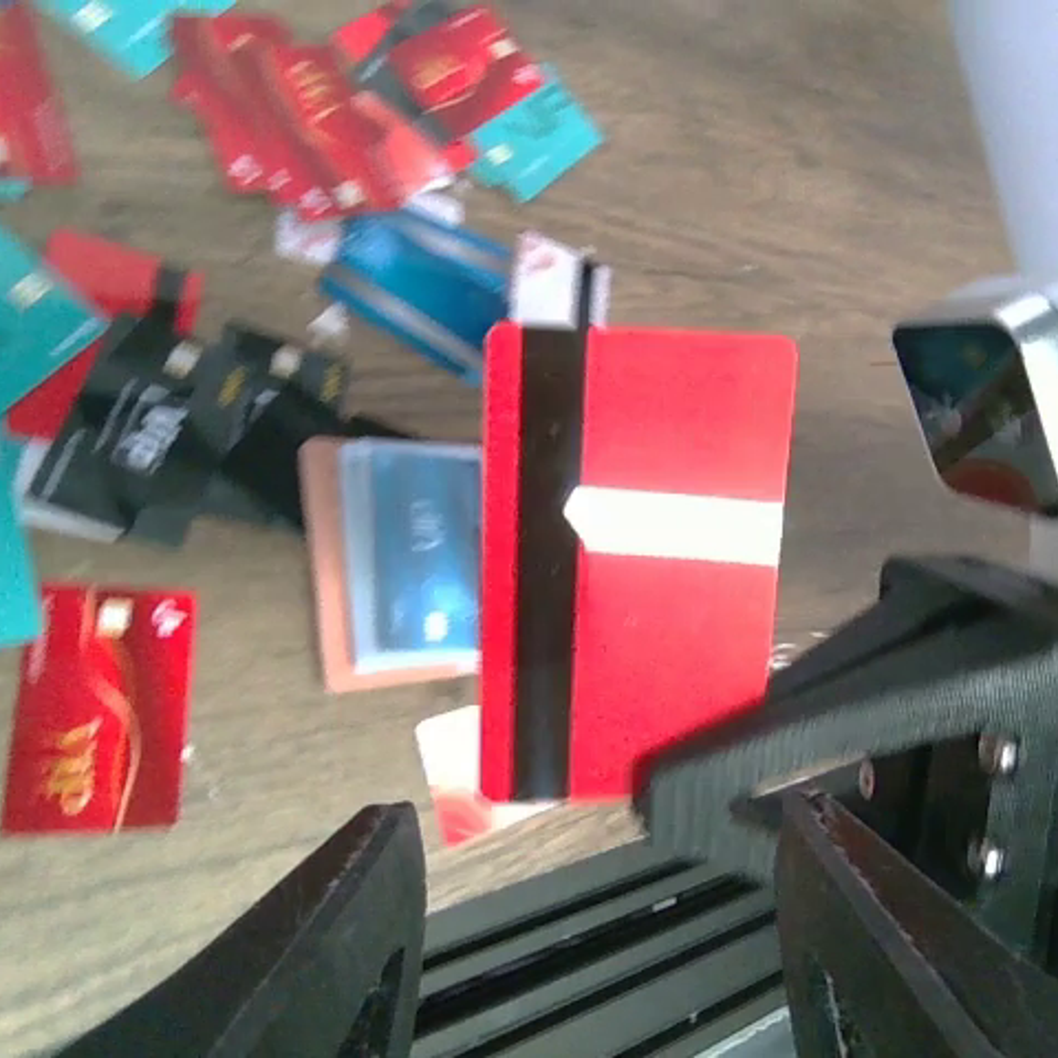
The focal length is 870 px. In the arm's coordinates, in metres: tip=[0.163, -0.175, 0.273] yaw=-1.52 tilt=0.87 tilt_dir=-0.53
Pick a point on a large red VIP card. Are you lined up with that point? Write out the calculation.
Large red VIP card: pixel (635, 441)
Going straight down, the gripper lands at: (204, 798)
Gap right in the image ~ 0.023 m
Gap up in the image ~ 0.061 m
Image right, in the arm's axes = (cos(yaw), sin(yaw)) = (cos(-1.52), sin(-1.52)) = (0.051, -0.999)
Image up, in the arm's axes = (-sin(yaw), cos(yaw)) = (0.999, 0.051)
Move = gap right * image right + gap up * image up = 0.023 * (0.051, -0.999) + 0.061 * (0.999, 0.051) = (0.062, -0.020) m
Target = tip + move = (0.163, -0.175) + (0.062, -0.020) = (0.225, -0.195) m
Distance to move = sqrt(0.062**2 + (-0.020)**2) = 0.065 m
Lined up (within 0.02 m)? 0.065 >= 0.02, so no
